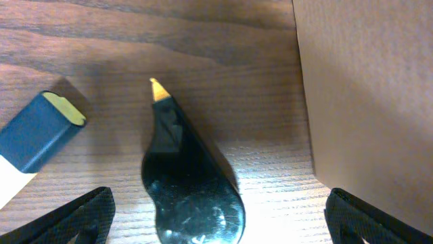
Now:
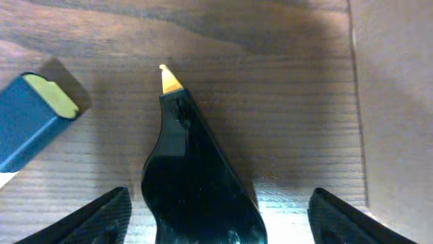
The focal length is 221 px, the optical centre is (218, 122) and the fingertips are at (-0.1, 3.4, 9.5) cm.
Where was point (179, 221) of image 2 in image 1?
[173, 202]
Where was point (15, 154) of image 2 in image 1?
[37, 156]
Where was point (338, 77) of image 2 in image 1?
[291, 80]
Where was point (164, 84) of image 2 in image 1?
[155, 94]
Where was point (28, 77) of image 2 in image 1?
[45, 94]
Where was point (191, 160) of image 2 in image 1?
[180, 154]
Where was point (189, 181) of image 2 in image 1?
[179, 170]
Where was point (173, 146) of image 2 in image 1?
[165, 144]
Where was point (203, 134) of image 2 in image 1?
[189, 133]
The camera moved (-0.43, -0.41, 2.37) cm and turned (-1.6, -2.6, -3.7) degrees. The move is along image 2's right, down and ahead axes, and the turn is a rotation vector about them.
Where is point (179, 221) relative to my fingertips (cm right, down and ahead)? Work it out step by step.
In image 1: (173, 202)
Lens distortion: small
Corrected for the turn = (173, 202) rotated by (1.6, 2.6, 3.7) degrees = (179, 192)
Disparity in y = 192 - 221 = -29 px
Pixels from centre = 192 - 122 = 70 px
Depth = (focal length * move down - pixels from centre * move ahead) / disparity = (221 * (-0.41) - 70 * 2.37) / (-29) = (-90.61 - 165.9) / (-29) = -256.51 / (-29) = 8.8 cm
Right of the camera = (x - centre x) * depth / focal length = (179 - 218) * 8.8 / 221 = -1.6 cm
Down from the camera = (y - centre y) * depth / focal length = (221 - 122) * 8.8 / 221 = 3.9 cm
Offset = (right, down, depth) - fingertips = (-1.6, 3.9, 8.8) - (-0.1, 3.4, 9.5) = (-1.5, 0.5, -0.7) cm
Is that point where the fingertips would close? yes
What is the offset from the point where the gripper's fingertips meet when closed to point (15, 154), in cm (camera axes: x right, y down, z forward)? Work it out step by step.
In image 1: (37, 156)
Lens distortion: small
Corrected for the turn = (37, 156) rotated by (1.6, 2.6, 3.7) degrees = (52, 138)
Disparity in x = 52 - 15 = 37 px
Pixels from centre = 52 - 218 = -166 px
Depth = (focal length * move right - pixels from centre * move ahead) / disparity = (221 * (-0.43) - (-166) * 2.37) / 37 = (-95.03 - (-393.42)) / 37 = 298.39 / 37 = 8.1 cm
Right of the camera = (x - centre x) * depth / focal length = (15 - 218) * 8.1 / 221 = -7.4 cm
Down from the camera = (y - centre y) * depth / focal length = (154 - 122) * 8.1 / 221 = 1.2 cm
Offset = (right, down, depth) - fingertips = (-7.4, 1.2, 8.1) - (-0.1, 3.4, 9.5) = (-7.3, -2.2, -1.4) cm
Is that point where the fingertips would close? no
